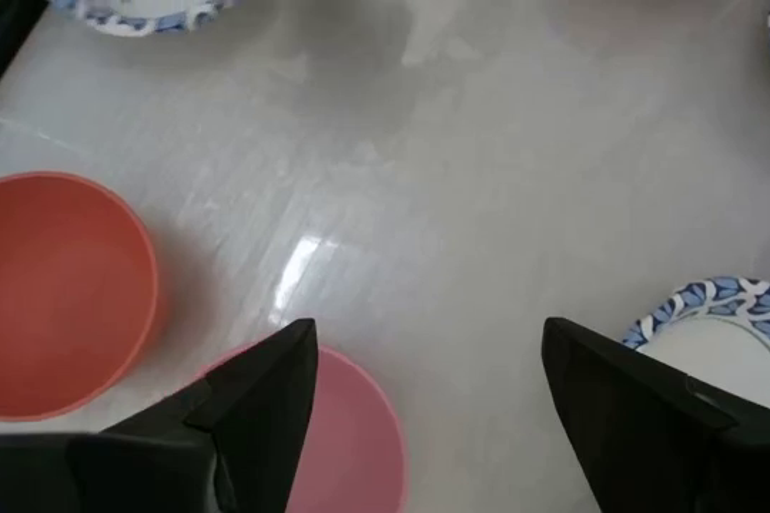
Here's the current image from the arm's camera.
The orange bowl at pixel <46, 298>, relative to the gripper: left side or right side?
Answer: Left.
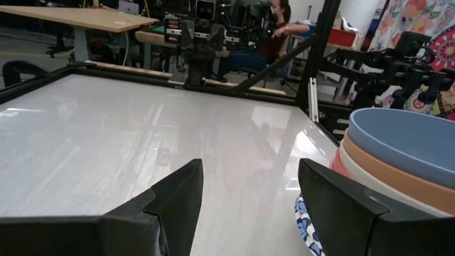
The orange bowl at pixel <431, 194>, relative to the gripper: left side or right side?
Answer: Right.
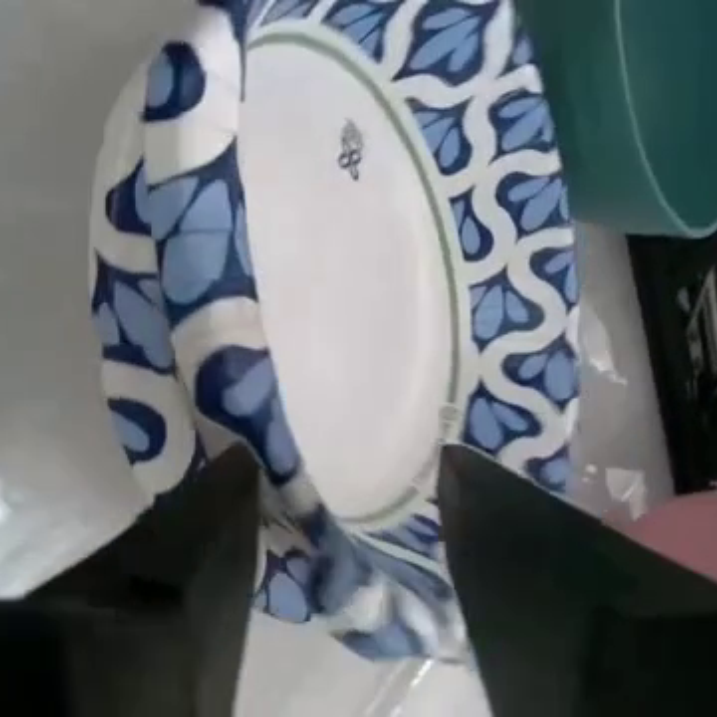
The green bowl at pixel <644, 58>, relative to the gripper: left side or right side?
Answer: Right.
